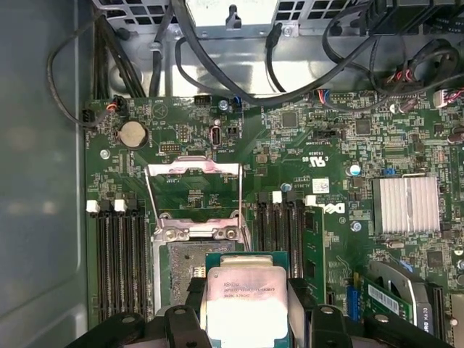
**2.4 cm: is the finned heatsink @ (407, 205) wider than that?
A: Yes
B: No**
A

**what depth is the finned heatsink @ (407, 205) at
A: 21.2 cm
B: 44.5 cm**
A

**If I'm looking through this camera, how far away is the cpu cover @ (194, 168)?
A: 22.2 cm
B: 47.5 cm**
A

